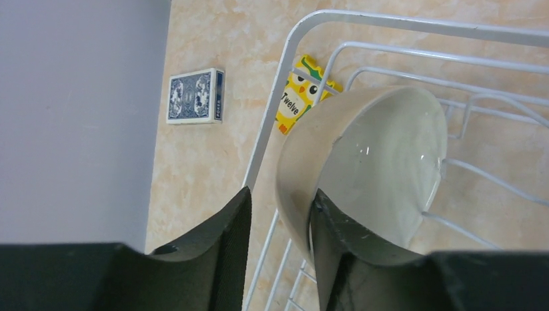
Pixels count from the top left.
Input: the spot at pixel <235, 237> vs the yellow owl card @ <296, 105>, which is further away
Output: the yellow owl card @ <296, 105>
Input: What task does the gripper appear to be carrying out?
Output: It seems to be placing a plate into a wire rack or taking it out.
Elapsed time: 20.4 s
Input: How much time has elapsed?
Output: 20.4 seconds
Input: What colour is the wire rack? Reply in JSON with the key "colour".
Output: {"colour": "white"}
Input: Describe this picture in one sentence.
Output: A black gripper is at the edge of a pale round dish standing in a white wire rack, with a patterned card box and a yellow item reading "Twelve" on the surface nearby.
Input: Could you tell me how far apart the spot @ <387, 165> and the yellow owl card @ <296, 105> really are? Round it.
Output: 12 cm
